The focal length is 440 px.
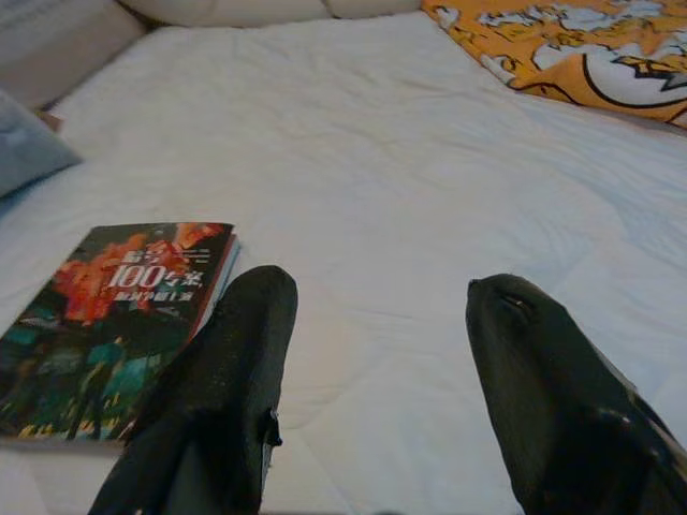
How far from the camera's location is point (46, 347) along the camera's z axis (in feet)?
1.036

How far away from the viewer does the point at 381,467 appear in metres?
0.270

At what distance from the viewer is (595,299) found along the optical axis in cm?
35.5

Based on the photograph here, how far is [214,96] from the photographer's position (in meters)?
0.724

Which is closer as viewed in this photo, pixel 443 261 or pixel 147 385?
pixel 147 385

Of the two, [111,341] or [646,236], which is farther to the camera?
[646,236]

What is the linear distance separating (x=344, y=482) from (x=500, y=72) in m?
0.702

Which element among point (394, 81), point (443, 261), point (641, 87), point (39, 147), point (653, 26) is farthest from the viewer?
point (653, 26)

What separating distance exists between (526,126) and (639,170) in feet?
0.507

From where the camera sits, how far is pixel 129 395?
0.926 ft

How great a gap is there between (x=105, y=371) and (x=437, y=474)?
0.228 m

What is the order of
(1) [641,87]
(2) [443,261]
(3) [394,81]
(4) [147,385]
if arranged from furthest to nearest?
1. (3) [394,81]
2. (1) [641,87]
3. (2) [443,261]
4. (4) [147,385]

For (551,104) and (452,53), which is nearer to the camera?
(551,104)

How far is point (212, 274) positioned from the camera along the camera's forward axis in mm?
361

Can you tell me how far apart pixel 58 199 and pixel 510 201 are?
1.621ft

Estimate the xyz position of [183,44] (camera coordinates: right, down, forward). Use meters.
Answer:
(-0.362, -0.473, 0.953)

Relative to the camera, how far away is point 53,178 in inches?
20.46

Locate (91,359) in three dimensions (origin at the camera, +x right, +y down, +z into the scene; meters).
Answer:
(-0.179, 0.069, 0.305)

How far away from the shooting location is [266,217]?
456 millimetres

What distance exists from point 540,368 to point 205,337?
5.4 centimetres

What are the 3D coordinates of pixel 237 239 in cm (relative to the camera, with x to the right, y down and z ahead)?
(-10.4, -1.9, 41.3)

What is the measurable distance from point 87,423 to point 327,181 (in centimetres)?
33.3

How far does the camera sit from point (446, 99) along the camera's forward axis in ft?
2.219
